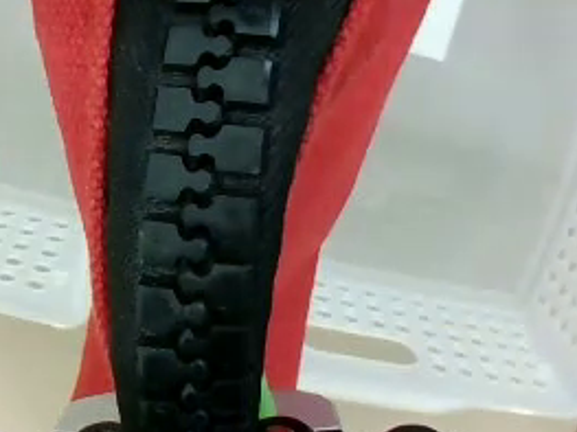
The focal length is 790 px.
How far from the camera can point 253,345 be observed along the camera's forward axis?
9.8 cm

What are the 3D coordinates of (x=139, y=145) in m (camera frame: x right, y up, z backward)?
(-0.017, 0.008, -0.091)

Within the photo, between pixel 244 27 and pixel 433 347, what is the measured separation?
0.868 ft

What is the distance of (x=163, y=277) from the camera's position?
94 mm

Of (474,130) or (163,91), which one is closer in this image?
(163,91)

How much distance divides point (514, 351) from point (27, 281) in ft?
0.69

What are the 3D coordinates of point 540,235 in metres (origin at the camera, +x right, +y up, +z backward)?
(0.120, -0.011, -0.367)

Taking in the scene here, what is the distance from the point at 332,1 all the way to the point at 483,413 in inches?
14.08

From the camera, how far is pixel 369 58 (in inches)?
4.27

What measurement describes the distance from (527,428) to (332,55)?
1.215 feet

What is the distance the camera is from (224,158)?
91mm

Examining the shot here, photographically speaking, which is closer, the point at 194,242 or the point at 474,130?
the point at 194,242

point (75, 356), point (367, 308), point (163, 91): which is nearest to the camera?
point (163, 91)

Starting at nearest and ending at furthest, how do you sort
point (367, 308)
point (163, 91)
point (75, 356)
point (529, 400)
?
1. point (163, 91)
2. point (529, 400)
3. point (367, 308)
4. point (75, 356)

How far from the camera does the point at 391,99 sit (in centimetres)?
33.9

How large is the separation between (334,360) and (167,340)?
21.7cm

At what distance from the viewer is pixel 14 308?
0.28 m

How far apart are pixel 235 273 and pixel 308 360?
21.7 cm

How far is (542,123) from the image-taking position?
0.35 m

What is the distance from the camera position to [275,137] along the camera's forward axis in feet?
0.30

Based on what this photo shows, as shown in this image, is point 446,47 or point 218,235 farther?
point 446,47

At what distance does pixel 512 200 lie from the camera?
360 mm

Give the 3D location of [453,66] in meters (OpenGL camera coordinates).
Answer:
(0.071, 0.063, -0.335)
